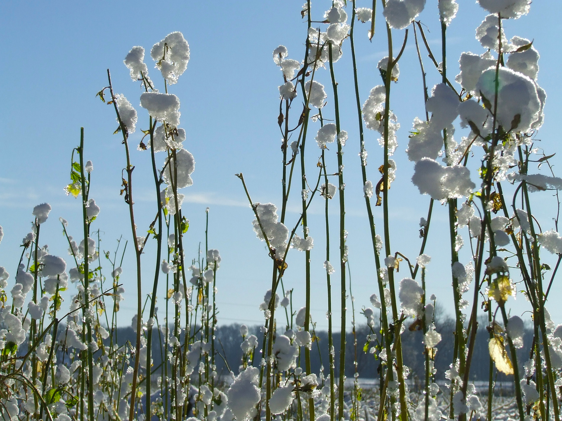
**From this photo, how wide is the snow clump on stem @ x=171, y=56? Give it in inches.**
2.1 inches or so.

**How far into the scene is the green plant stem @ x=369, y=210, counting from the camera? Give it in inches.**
Its depth is about 34.4 inches.

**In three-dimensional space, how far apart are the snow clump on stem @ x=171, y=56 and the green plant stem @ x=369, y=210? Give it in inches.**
Estimated: 13.5 inches.

